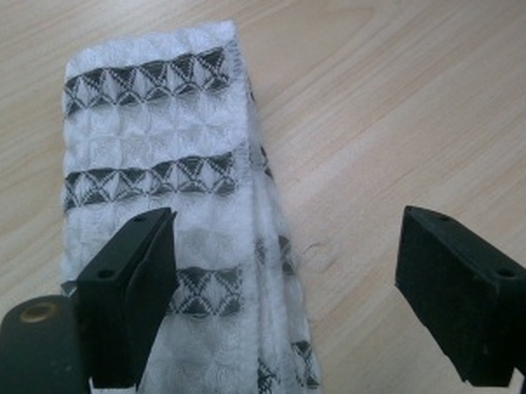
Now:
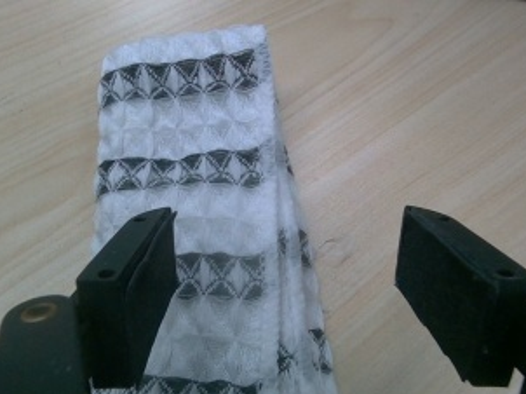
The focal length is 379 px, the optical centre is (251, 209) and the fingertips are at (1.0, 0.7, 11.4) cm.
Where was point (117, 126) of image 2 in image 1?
[83, 135]
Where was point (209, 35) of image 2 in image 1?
[176, 34]
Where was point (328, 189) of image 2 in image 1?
[311, 190]
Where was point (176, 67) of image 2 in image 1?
[143, 69]
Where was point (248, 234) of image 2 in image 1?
[223, 246]
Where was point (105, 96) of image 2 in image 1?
[69, 104]
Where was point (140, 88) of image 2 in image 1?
[105, 93]
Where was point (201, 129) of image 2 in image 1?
[171, 135]
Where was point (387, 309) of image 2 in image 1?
[376, 315]
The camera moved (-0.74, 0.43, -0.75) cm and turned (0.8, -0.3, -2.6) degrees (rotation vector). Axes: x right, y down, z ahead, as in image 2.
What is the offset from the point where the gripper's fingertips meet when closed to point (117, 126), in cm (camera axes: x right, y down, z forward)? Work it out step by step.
Same point in image 1: (83, 135)
Lens distortion: small
Without the rotation = (83, 135) rotated by (-0.8, 0.3, 2.6) degrees = (89, 133)
Disparity in x = 89 - 117 = -28 px
Pixels from centre = 89 - 251 = -162 px
Depth = (focal length * move right - pixels from centre * move ahead) / disparity = (379 * (-0.74) - (-162) * (-0.75)) / (-28) = (-280.46 - 121.5) / (-28) = -401.96 / (-28) = 14.4 cm
Right of the camera = (x - centre x) * depth / focal length = (117 - 251) * 14.4 / 379 = -5.1 cm
Down from the camera = (y - centre y) * depth / focal length = (126 - 209) * 14.4 / 379 = -3.2 cm
Offset = (right, down, depth) - fingertips = (-5.1, -3.2, 14.4) - (1.0, 0.7, 11.4) = (-6.1, -3.9, 3.0) cm
Between the fingers? no
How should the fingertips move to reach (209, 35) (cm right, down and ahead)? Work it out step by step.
Same point in image 1: (176, 34)
Lens distortion: small
Without the rotation = (176, 34) rotated by (-0.8, 0.3, 2.6) degrees = (186, 37)
Disparity in x = 186 - 209 = -23 px
Pixels from centre = 186 - 251 = -65 px
Depth = (focal length * move right - pixels from centre * move ahead) / disparity = (379 * (-0.74) - (-65) * (-0.75)) / (-23) = (-280.46 - 48.75) / (-23) = -329.21 / (-23) = 14.3 cm
Right of the camera = (x - centre x) * depth / focal length = (209 - 251) * 14.3 / 379 = -1.6 cm
Down from the camera = (y - centre y) * depth / focal length = (35 - 209) * 14.3 / 379 = -6.6 cm
Offset = (right, down, depth) - fingertips = (-1.6, -6.6, 14.3) - (1.0, 0.7, 11.4) = (-2.6, -7.3, 2.9) cm
Between the fingers? no
